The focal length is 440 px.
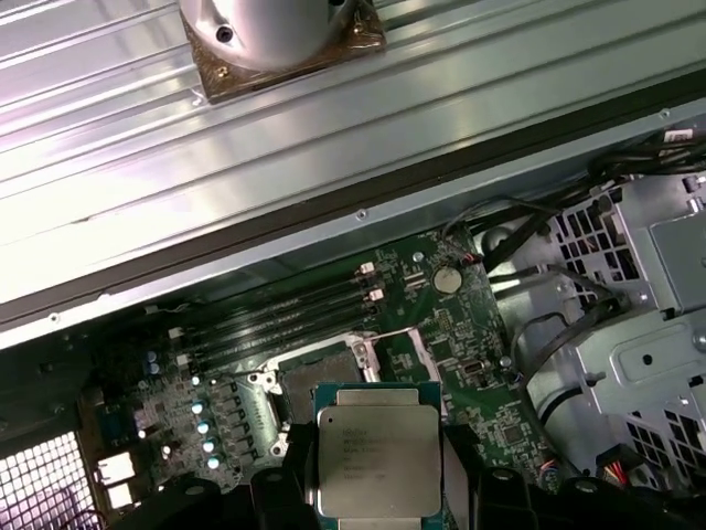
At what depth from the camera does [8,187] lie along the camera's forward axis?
36.8 cm

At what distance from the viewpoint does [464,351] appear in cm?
32.5

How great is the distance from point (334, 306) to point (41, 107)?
1.020 feet

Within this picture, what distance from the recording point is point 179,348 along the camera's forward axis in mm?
314

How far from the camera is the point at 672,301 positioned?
0.808ft

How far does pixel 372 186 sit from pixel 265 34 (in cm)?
21.5

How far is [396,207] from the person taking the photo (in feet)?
0.609

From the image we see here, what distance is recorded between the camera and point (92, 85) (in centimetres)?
37.7

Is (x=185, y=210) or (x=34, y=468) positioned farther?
(x=185, y=210)

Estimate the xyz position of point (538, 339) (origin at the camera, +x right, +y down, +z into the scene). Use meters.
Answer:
(0.145, 0.053, 0.339)

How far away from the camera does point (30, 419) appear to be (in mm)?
244

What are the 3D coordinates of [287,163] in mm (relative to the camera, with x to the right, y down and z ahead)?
(-56, -90, 368)

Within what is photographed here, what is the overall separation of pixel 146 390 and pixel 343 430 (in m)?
0.240

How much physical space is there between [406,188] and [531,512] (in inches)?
5.08

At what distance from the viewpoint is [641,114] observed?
0.612 ft

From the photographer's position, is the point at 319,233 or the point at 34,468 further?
the point at 34,468

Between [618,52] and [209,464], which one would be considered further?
[618,52]

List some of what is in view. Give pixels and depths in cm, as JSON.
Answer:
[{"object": "cpu", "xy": [377, 453], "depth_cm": 14.6}]
